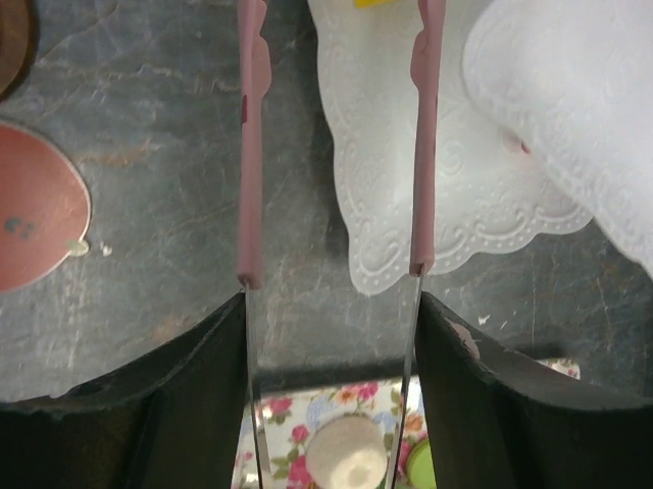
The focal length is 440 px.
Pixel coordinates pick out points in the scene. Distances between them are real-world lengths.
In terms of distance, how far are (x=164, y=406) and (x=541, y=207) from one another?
307mm

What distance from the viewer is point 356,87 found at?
0.814 feet

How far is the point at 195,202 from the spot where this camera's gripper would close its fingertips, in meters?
0.130

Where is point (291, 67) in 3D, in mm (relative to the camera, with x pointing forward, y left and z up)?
(246, 19, 98)

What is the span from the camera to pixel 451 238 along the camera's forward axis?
0.291 metres

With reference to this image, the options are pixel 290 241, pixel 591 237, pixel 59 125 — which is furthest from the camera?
pixel 591 237

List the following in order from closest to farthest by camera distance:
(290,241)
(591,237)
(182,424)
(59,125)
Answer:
(182,424) → (59,125) → (290,241) → (591,237)

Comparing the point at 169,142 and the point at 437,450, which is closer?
the point at 437,450

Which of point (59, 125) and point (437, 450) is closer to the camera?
point (437, 450)

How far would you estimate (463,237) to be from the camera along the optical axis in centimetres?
29.4

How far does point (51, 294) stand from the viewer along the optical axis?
0.768 ft

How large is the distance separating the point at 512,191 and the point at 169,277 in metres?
0.232

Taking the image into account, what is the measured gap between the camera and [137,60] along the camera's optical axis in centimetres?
22.0

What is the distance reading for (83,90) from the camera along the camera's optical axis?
216mm

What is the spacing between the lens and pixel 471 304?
0.334 meters

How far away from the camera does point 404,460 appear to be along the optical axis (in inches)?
13.54

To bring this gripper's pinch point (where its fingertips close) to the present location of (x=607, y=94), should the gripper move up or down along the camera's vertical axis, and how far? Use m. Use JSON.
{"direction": "up", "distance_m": 0.067}

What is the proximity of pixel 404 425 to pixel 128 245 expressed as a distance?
0.238m

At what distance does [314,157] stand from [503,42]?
155mm

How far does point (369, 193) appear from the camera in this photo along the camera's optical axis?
0.267 m

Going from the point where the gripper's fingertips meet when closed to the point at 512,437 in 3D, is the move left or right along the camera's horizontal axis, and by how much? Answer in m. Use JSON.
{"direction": "right", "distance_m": 0.025}

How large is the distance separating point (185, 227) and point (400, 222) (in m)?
0.130

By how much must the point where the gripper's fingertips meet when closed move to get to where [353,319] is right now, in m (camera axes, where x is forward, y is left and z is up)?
(0.152, -0.016, -0.032)

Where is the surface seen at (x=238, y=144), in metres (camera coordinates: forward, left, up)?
(0.246, 0.049, 0.056)

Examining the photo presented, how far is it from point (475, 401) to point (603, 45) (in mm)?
118

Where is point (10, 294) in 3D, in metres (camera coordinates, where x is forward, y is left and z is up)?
(0.227, 0.161, -0.026)

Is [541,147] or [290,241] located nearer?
[541,147]
